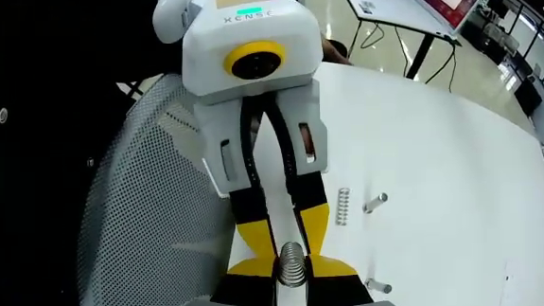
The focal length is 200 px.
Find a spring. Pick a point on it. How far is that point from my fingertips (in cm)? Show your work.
Where the fingertips would meet: pixel (290, 263), depth ≈ 12.5 cm
Spring: pixel (343, 193), depth ≈ 28.1 cm
Forward = object depth - fingertip depth = 28.1 - 12.5 = 15.6 cm
Right of the fingertips ≈ 8.2 cm
Down from the fingertips ≈ -2.9 cm
Distance = √(forward² + right² + down²) = √(15.6² + 8.2² + (-2.9)²) = 17.9 cm
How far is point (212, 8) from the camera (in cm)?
6.0
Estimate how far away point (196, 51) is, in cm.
6.4
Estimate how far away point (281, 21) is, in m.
0.062
